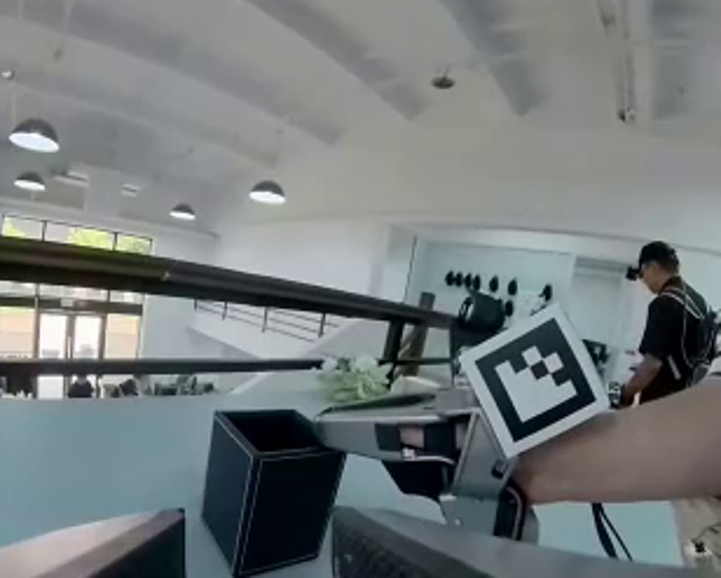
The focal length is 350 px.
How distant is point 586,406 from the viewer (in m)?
0.19

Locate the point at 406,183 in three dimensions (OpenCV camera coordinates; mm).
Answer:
(752, -1676, 5753)

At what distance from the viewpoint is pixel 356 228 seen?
20.012ft

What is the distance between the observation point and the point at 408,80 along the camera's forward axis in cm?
442.2

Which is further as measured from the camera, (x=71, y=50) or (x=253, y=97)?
(x=253, y=97)

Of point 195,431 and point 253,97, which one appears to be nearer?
point 195,431

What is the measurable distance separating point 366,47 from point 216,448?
4.73 m

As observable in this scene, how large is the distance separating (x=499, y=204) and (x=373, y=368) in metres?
4.92

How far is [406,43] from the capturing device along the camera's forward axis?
3.75 metres

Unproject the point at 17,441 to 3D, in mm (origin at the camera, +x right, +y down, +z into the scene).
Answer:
(-427, 186, 285)

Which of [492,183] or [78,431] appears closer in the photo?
[78,431]

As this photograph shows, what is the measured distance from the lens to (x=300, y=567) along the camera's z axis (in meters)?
0.26

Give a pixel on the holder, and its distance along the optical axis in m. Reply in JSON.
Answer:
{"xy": [272, 492], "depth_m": 0.234}

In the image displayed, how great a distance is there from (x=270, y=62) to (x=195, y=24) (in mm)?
1073

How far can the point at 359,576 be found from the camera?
0.09m

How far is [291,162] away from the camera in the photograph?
21.780 ft

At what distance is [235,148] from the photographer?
5.72m

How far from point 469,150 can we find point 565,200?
1512 mm
